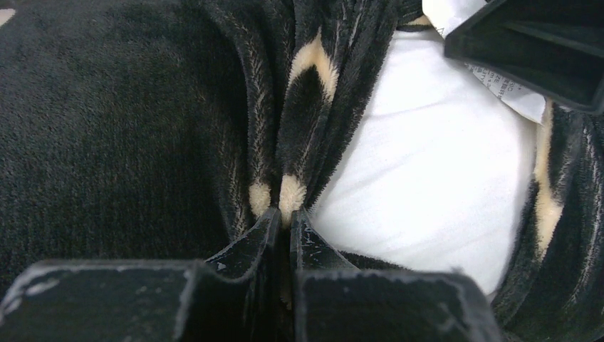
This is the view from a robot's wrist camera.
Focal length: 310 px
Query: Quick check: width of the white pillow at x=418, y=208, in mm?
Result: 94 mm
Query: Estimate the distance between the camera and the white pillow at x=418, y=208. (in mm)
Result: 152 mm
